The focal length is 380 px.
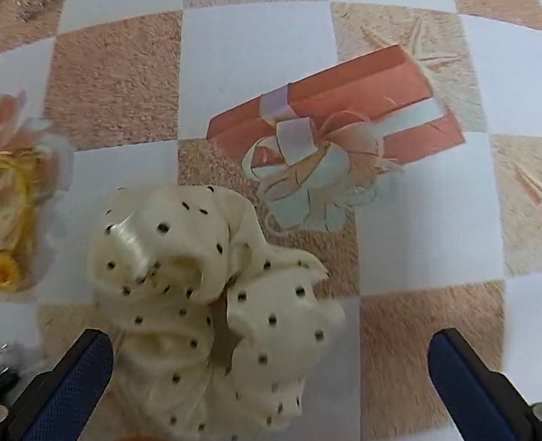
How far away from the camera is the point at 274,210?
14.0 centimetres

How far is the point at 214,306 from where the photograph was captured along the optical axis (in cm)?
11.5

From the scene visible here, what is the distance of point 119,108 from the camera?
0.145 metres

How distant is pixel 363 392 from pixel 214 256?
85 millimetres

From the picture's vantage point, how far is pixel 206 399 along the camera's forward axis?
0.114 metres

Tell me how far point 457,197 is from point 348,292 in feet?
0.197

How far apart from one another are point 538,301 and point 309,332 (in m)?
0.116

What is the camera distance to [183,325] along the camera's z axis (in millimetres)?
112

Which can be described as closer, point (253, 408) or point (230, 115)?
point (253, 408)

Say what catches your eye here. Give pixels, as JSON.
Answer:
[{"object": "cream dotted scrunchie", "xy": [211, 310]}]

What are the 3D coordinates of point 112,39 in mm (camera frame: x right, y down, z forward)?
(-72, -83, 148)

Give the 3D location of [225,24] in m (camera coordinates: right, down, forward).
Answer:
(-0.020, -0.085, 0.148)

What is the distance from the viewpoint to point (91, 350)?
0.309ft

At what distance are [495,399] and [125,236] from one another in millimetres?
100

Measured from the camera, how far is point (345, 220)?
14.0cm

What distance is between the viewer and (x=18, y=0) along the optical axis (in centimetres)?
15.2

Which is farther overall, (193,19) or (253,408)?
(193,19)

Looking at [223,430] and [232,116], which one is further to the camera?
[232,116]
